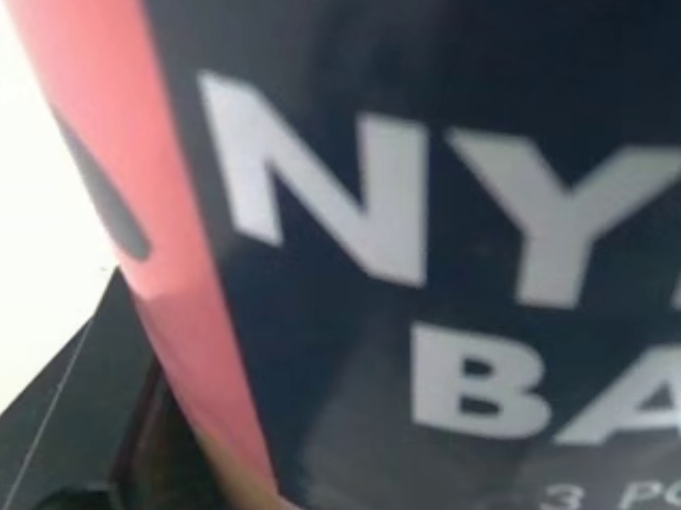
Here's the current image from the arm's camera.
Q: Of point column 116, row 402 and point column 216, row 62, which sits deeper in the scene?
A: point column 116, row 402
Q: Please tell me the depth of point column 293, row 24 as seen from the camera. (in mm) Digits only.
A: 39
Q: depth check: point column 80, row 331 beyond point column 178, row 5?
A: Yes.
Q: how far away is point column 150, row 99 from the camera in this shot
(in mm) Digits only.
A: 47
Q: please estimate depth for point column 109, row 502
(in mm) Digits only.
A: 59
Q: how far point column 178, row 5 from point column 116, row 402
(in mm) Digits only.
A: 33
